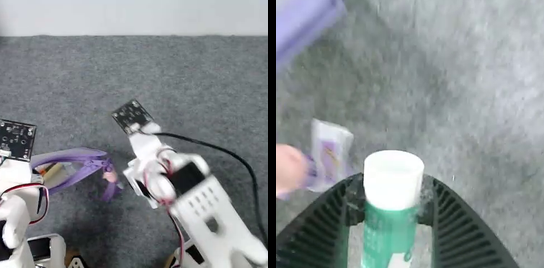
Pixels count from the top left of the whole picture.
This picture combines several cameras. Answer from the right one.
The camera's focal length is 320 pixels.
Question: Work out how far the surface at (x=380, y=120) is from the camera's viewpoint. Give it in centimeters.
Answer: The camera is 23.5 cm from the surface at (x=380, y=120).

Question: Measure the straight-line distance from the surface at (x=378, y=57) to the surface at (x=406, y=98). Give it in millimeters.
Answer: 36 mm

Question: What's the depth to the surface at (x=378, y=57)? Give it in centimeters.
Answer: 23.7 cm or so.

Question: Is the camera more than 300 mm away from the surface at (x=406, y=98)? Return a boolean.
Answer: false

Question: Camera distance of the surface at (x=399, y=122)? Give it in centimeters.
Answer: It's about 23.5 cm away.

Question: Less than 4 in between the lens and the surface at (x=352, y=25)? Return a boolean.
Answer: false

